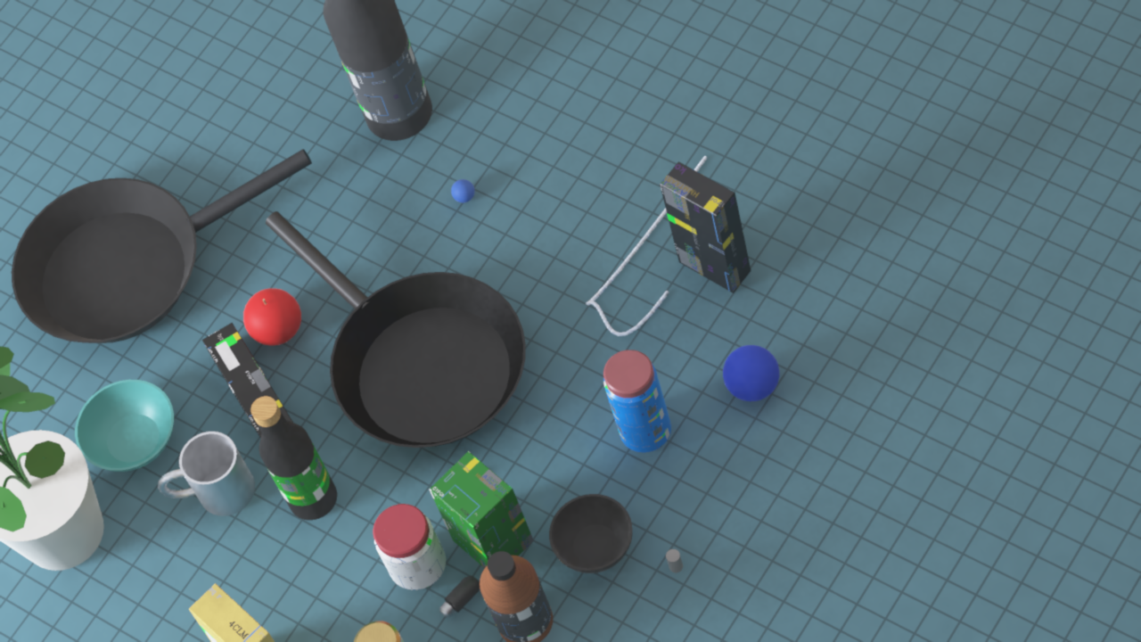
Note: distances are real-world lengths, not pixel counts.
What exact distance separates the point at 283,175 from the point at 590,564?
65.8 centimetres

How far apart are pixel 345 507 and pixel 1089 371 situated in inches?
35.05

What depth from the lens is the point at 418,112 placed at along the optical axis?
3549mm

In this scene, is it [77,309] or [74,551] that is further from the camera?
[77,309]

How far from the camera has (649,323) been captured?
3.384 metres

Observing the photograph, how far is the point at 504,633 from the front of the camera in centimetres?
318.3

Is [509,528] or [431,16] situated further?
[431,16]

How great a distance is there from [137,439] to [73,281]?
0.255 metres

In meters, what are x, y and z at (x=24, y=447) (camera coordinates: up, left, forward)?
(-0.148, 0.642, 3.287)

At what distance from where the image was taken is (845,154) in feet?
11.343

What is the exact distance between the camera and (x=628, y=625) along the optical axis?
3193 millimetres

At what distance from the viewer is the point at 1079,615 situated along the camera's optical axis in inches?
122.52

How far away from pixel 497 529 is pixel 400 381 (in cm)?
29.9

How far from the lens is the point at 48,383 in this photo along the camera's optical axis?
347.9cm

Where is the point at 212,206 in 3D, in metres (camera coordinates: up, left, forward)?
(0.144, 0.449, 3.509)

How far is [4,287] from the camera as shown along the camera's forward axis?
3.561 m

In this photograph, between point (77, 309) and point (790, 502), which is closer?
point (790, 502)
